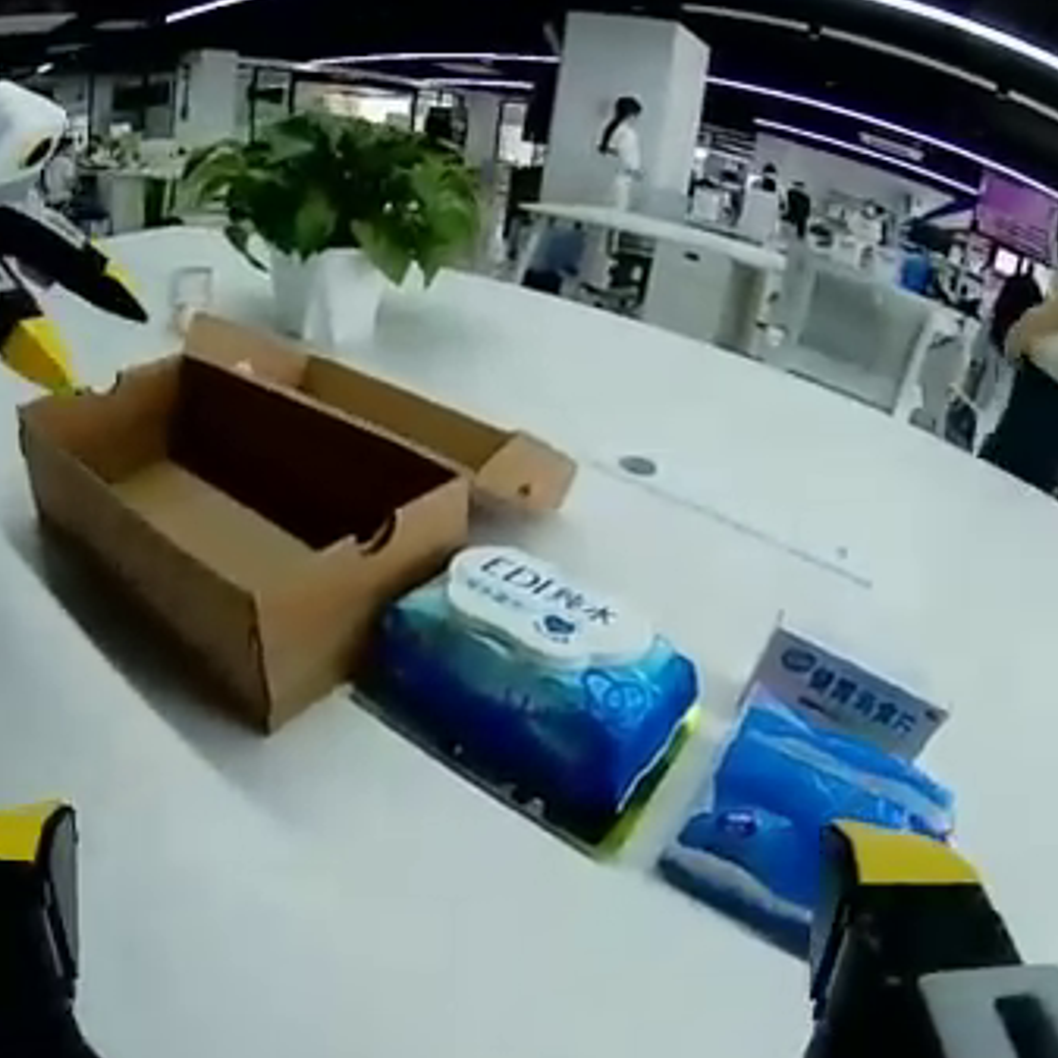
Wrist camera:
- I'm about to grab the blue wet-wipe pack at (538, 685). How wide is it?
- Just about 14.1 cm.
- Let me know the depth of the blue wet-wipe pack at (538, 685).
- About 28.3 cm from the camera.
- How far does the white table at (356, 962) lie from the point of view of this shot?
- I'd say 21.5 cm.
